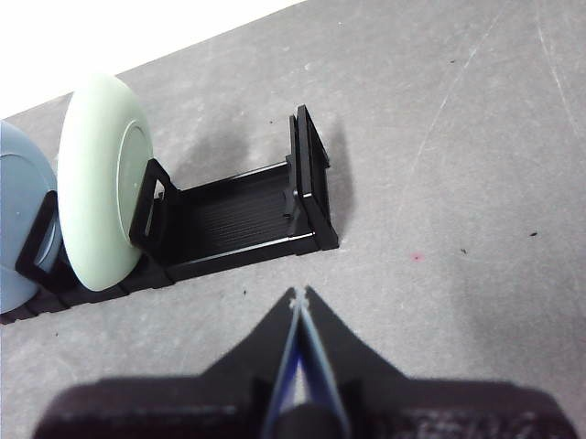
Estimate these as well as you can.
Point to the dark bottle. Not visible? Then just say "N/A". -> N/A
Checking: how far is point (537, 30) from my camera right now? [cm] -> 46 centimetres
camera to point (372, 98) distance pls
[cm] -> 49 centimetres
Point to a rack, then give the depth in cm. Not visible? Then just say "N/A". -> (307, 178), 34 centimetres
